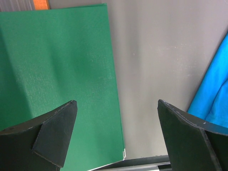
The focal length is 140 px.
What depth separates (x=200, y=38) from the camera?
0.841 feet

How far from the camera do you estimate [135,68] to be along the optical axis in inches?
10.51

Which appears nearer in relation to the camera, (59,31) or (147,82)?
(59,31)

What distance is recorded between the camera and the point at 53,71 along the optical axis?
0.729 ft

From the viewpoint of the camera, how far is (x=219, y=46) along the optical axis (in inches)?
10.25

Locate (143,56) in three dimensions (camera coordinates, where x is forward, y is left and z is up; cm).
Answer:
(26.1, -5.2, 5.6)

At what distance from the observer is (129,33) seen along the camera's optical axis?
0.250 meters

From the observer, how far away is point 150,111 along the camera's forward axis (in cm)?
29.2

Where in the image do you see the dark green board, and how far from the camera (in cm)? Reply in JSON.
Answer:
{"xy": [57, 71], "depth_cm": 22.4}

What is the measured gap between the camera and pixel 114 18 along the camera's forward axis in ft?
0.795

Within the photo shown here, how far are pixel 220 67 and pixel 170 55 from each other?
4.02 inches

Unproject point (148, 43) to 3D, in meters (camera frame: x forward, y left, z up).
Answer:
(0.256, -0.061, 0.077)

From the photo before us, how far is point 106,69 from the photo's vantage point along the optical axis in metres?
0.247

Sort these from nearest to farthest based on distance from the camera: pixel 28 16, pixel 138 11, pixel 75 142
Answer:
1. pixel 28 16
2. pixel 138 11
3. pixel 75 142

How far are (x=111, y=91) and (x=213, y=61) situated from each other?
0.668ft

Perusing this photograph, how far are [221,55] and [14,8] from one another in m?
0.374

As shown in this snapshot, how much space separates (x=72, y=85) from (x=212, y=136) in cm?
21.2

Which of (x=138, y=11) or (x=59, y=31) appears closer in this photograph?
(x=59, y=31)
